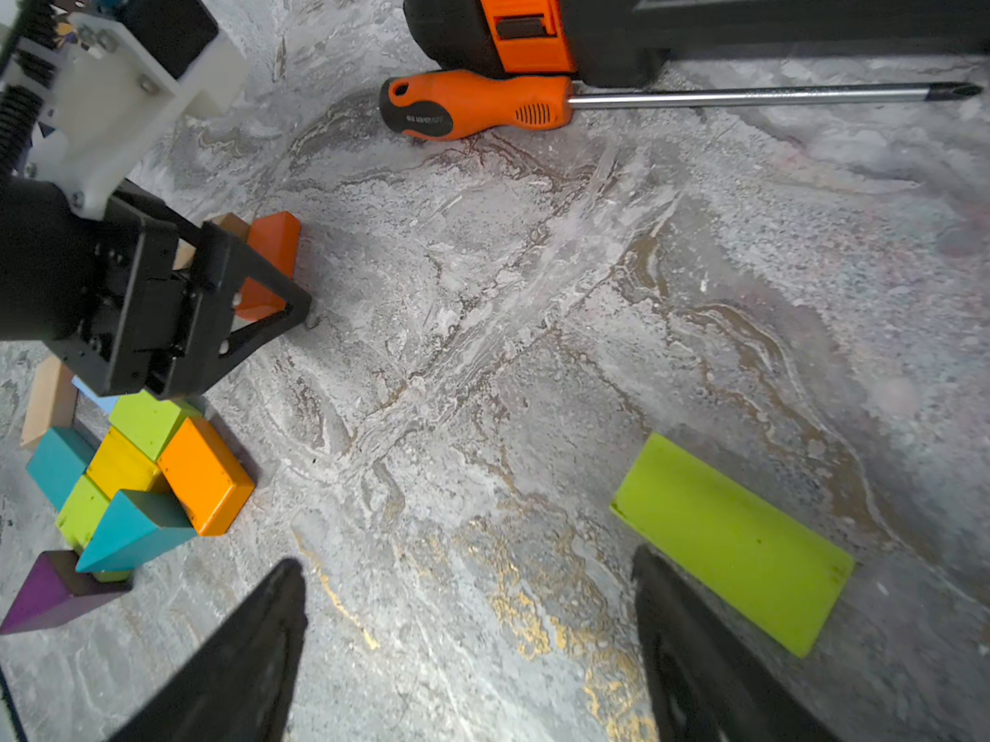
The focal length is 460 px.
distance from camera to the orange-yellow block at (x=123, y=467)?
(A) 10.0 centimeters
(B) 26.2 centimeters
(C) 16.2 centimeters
(B)

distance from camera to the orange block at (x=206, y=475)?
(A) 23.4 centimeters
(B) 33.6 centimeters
(A)

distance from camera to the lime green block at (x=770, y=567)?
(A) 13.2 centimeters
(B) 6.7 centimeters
(A)

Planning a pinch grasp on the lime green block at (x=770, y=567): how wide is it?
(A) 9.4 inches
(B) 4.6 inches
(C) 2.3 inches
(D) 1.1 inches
(D)

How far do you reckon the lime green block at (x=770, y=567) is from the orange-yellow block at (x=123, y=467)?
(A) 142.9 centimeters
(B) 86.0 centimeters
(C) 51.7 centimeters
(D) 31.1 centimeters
(D)

